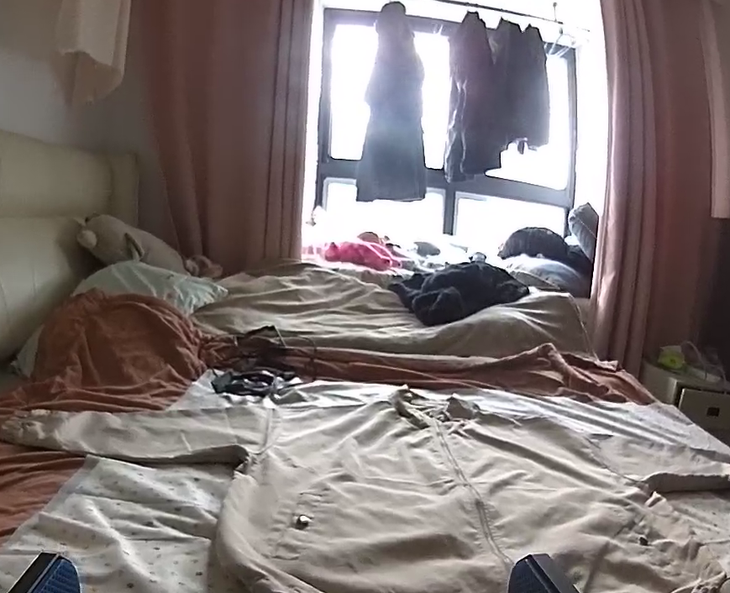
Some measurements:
Query: does the camera sit more than 70 cm from point (x=136, y=538)
Reply YES or NO.
Result: NO
Query: What's the range from the camera to point (x=335, y=200)?
Result: The depth is 299.7 cm.
Query: Compared with point (x=247, y=287), is point (x=670, y=531) farther from the camera? Reply YES or NO.
Result: NO
